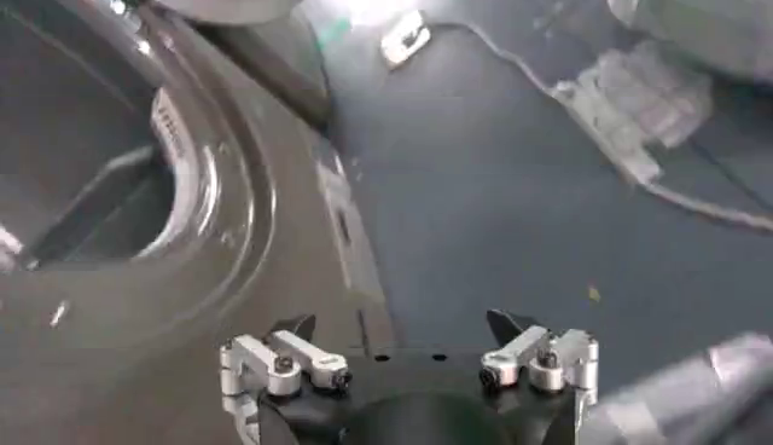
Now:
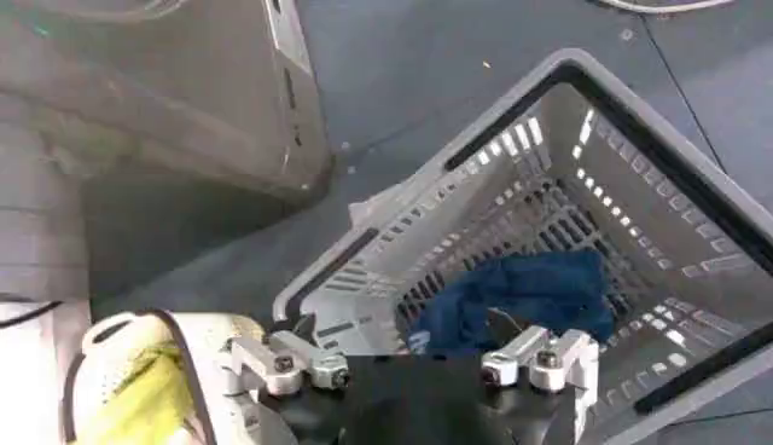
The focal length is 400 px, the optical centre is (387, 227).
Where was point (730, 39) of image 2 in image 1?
out of view
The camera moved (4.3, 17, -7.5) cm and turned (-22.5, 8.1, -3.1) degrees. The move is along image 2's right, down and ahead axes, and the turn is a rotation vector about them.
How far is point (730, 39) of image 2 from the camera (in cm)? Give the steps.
In image 1: out of view, so can't triangulate
Depth by eye ≈ 58.0 cm
